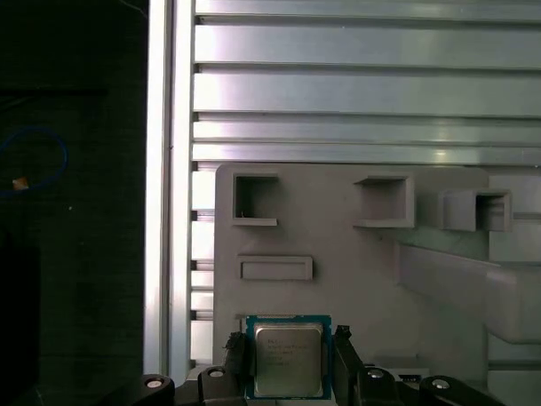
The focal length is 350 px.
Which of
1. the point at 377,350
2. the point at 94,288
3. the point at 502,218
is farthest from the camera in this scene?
the point at 94,288

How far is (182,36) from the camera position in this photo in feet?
0.939

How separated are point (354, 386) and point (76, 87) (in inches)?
51.35

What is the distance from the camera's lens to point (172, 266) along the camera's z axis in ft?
0.927

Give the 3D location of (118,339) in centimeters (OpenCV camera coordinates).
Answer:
(-49.0, 44.1, 111.6)

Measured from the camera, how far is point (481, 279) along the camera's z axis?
158 millimetres

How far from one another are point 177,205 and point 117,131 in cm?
98.2

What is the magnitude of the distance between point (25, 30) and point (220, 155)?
4.155 feet

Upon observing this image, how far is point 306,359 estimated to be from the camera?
0.140m

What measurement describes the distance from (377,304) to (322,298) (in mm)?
43

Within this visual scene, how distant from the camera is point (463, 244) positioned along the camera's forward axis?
0.280 metres

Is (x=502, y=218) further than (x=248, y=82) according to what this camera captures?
No

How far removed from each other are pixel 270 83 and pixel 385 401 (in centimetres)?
25.0

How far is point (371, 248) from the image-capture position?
27.7cm

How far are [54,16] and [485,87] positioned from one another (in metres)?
1.337

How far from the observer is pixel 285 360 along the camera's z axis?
0.140 m

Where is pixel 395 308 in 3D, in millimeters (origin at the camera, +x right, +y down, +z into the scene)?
(99, 83, 276)

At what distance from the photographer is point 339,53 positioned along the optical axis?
0.948 feet

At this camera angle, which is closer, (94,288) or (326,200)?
(326,200)

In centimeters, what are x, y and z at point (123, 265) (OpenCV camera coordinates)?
(-47.3, 20.1, 112.5)

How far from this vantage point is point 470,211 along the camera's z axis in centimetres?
24.1

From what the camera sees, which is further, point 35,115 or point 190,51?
point 35,115

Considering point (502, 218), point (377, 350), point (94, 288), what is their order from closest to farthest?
1. point (502, 218)
2. point (377, 350)
3. point (94, 288)
